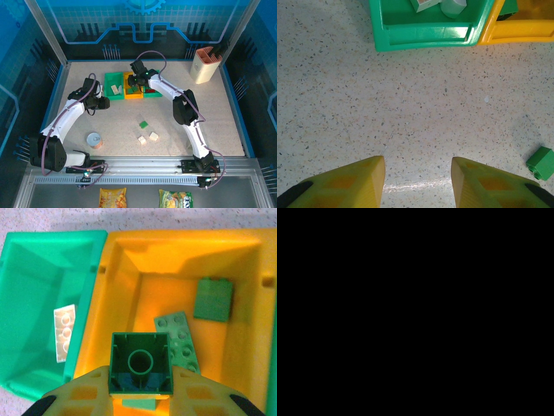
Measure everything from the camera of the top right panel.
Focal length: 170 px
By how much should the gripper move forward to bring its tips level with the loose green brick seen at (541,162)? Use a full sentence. The axial distance from the jaws to the loose green brick seen at (541,162) is 0.115 metres.
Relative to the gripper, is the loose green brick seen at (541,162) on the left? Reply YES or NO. NO
